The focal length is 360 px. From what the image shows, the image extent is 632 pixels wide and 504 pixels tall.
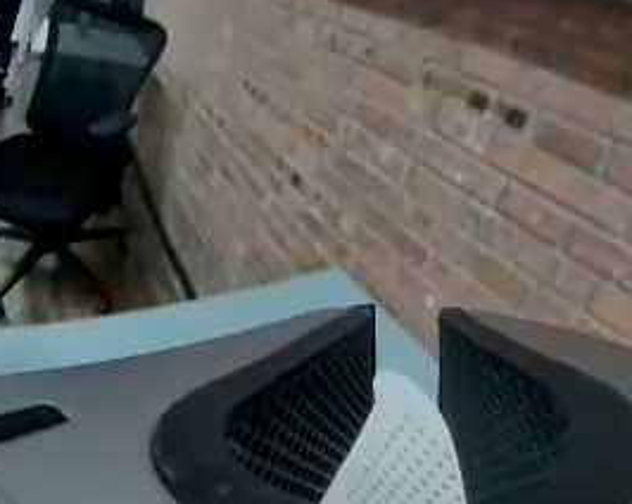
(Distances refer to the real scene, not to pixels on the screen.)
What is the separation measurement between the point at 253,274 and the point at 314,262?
0.329 m

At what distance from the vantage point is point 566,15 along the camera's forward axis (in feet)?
1.170

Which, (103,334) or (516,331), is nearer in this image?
(516,331)

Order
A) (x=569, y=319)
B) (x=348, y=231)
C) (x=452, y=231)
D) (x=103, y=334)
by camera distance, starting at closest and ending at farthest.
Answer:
(x=569, y=319)
(x=103, y=334)
(x=452, y=231)
(x=348, y=231)

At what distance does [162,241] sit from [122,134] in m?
0.888

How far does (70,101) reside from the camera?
1.303 m

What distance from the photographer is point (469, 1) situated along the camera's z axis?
1.549 ft

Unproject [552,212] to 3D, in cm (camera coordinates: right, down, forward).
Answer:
(34.2, -4.0, 45.8)

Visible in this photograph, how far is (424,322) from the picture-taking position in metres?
0.690

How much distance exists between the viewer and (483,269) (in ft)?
1.869

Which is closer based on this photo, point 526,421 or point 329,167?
point 526,421

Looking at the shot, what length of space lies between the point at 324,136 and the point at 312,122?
6.2 centimetres

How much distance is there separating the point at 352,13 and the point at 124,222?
71.05 inches

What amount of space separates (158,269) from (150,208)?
0.484m

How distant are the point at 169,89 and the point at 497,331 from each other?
6.791 ft

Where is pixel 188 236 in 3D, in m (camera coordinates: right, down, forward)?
(-0.559, -0.052, 1.642)

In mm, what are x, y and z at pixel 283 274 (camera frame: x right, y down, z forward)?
(-88, 63, 1050)

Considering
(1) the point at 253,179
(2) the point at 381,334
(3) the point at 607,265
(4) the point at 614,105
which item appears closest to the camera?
(4) the point at 614,105

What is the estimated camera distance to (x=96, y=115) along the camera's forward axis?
52.45 inches

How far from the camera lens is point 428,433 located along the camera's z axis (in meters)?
0.319

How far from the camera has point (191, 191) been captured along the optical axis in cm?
157.0

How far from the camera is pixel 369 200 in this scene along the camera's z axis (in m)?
0.749

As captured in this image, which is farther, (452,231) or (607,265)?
(452,231)
